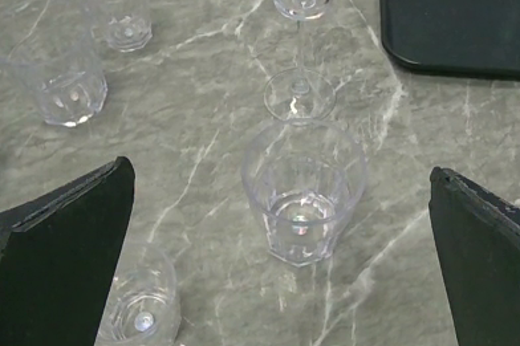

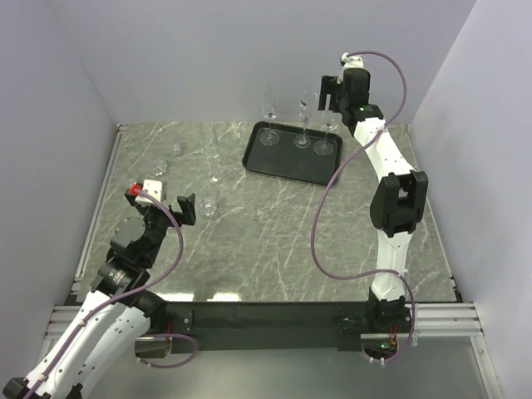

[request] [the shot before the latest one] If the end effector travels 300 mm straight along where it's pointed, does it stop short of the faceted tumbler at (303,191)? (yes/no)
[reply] No.
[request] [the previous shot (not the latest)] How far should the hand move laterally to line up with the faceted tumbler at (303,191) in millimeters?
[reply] 6 mm to the right.
